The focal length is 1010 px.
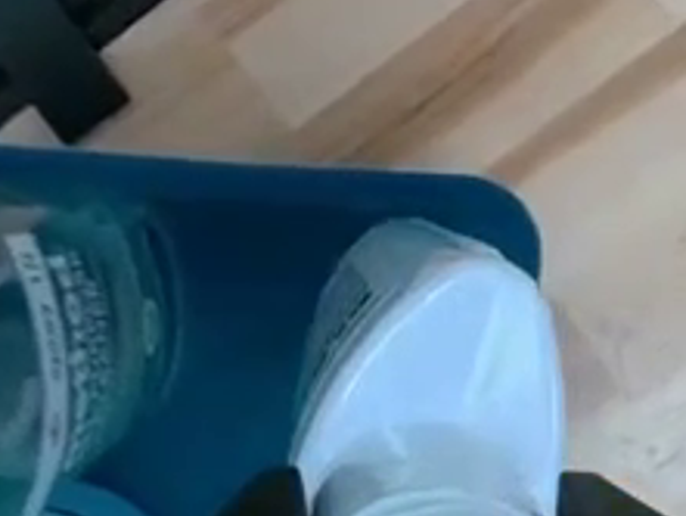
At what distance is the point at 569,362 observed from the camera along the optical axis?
0.32m

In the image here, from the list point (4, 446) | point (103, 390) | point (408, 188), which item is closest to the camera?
point (4, 446)

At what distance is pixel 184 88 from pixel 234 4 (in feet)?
0.10

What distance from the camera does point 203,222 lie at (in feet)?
1.04

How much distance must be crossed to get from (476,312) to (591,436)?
8.73 inches

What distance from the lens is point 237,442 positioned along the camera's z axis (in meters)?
0.32

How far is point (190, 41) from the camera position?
0.32 meters

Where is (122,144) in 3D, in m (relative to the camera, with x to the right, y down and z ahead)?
(-0.069, -0.035, 0.320)

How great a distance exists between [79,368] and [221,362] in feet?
0.37

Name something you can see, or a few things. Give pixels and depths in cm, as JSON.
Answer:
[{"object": "blue tub", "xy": [231, 290], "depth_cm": 31.6}, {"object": "white bottle", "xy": [433, 477], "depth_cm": 9.3}]

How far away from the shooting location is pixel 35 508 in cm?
19.4

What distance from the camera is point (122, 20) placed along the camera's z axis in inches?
12.52

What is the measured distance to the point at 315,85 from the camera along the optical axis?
12.44 inches

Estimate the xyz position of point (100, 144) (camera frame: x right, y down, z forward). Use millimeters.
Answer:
(-76, -35, 320)

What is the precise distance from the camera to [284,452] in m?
0.32

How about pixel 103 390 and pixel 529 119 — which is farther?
pixel 529 119

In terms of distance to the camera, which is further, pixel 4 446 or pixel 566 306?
pixel 566 306

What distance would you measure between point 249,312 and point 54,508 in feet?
0.27
